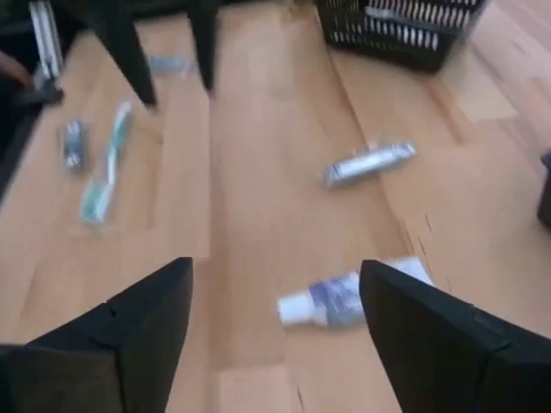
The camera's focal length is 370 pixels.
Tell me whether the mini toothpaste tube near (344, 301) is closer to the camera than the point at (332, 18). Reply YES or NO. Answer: YES
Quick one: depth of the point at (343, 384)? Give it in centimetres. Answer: 21.1 cm
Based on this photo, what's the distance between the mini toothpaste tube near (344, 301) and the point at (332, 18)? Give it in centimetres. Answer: 30.8 cm
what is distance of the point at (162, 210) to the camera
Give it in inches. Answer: 11.8 in
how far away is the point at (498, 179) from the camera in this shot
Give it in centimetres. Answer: 29.3 cm
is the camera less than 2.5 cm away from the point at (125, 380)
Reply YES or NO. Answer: NO
